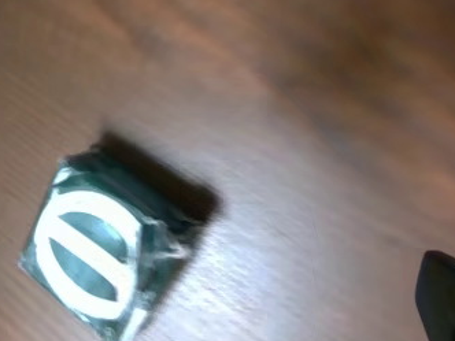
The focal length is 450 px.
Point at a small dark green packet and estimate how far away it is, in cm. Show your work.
Pixel: (107, 251)
Endpoints: (59, 298), (146, 186)
Size in pixels = √((146 - 59)² + (298 - 186)²) = 142 px
True size ≈ 5.9 cm
Depth = focal length × true size / size in pixels = 450 × 5.9 / 142 = 18.7 cm
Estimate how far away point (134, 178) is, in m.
0.193
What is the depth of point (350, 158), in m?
0.162
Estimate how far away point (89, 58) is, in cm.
19.9
